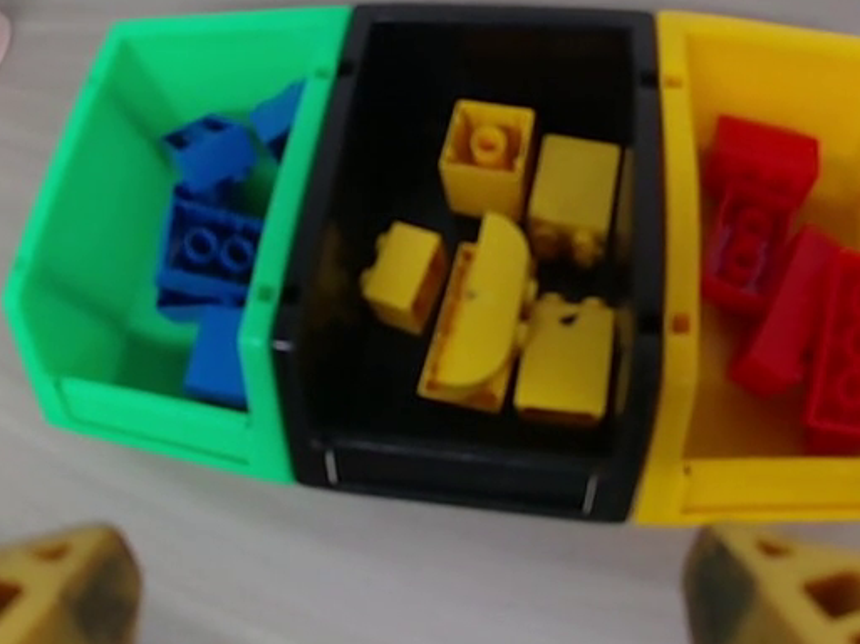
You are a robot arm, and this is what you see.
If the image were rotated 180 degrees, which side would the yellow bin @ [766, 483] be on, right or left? Left.
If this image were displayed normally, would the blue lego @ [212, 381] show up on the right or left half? Left.
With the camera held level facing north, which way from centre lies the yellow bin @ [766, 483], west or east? East.
